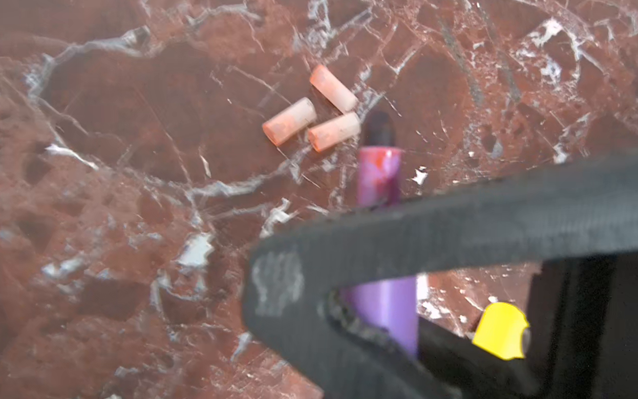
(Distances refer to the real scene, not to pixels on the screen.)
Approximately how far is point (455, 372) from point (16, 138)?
268mm

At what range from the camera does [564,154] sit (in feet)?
0.895

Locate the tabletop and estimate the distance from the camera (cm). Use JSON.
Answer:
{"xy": [101, 211], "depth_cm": 22.5}

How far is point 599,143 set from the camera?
0.282 metres

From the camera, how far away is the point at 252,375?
0.663ft

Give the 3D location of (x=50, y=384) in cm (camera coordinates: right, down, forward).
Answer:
(-12.9, 8.5, 19.6)

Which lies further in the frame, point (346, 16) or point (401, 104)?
point (346, 16)

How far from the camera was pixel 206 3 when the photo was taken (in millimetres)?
283

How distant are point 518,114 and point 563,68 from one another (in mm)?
87

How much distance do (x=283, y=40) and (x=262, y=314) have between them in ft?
0.844

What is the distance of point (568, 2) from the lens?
13.39 inches

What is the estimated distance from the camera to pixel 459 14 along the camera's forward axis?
313 mm

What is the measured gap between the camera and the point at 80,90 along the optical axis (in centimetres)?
24.8

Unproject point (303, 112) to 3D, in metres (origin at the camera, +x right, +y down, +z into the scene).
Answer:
(-0.008, -0.057, 0.246)

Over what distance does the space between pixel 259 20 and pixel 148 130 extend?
11.6 centimetres

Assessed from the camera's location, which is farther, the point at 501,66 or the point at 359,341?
the point at 501,66

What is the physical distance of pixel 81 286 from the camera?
211 millimetres
